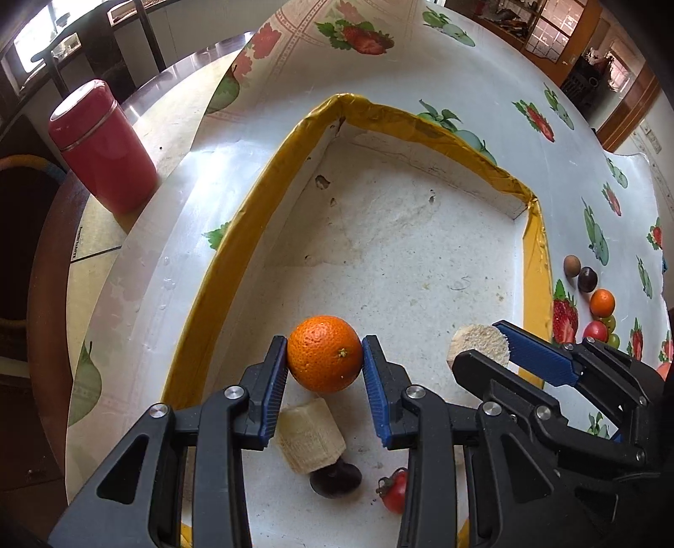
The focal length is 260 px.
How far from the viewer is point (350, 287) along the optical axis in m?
0.16

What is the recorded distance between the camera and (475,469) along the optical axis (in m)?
0.05

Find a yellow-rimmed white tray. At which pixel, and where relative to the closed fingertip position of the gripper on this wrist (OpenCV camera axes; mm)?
(253, 219), offset (-35, -63, -6)

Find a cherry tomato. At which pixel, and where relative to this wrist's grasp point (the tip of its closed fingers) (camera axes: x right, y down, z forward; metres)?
(396, 491), offset (0.038, 0.077, -0.034)

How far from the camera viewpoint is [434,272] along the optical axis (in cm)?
16.6

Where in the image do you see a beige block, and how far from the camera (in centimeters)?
(310,436), 10.1 centimeters

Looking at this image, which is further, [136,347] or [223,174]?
[223,174]

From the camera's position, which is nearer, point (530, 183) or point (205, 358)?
point (205, 358)

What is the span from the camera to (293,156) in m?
0.14

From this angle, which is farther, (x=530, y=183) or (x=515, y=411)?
(x=530, y=183)

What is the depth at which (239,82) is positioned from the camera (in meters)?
0.18

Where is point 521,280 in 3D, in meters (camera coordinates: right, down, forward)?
(0.156, 0.003, 0.162)

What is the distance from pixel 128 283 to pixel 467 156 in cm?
26.5

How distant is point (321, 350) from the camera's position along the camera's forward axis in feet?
0.34

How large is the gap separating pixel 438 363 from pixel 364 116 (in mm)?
178

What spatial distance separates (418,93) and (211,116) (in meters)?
0.20

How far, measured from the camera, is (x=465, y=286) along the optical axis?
0.16 metres

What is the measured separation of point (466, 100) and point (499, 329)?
0.807 ft

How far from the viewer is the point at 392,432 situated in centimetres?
6.5

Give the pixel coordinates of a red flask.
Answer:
[103, 148]

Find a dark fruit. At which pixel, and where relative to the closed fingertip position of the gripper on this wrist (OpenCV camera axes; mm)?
[336, 481], offset (6, 69, -29)

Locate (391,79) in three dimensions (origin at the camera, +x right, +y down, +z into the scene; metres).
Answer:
(0.070, -0.202, 0.203)
